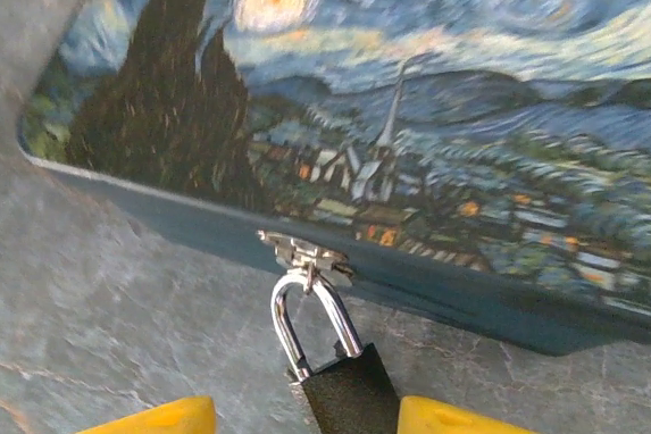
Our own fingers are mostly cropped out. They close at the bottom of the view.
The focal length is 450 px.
Tell me the gap between the fingertips and the padlock at (351, 399).
A. 16 centimeters
B. 4 centimeters
C. 8 centimeters
D. 30 centimeters
Answer:
B. 4 centimeters
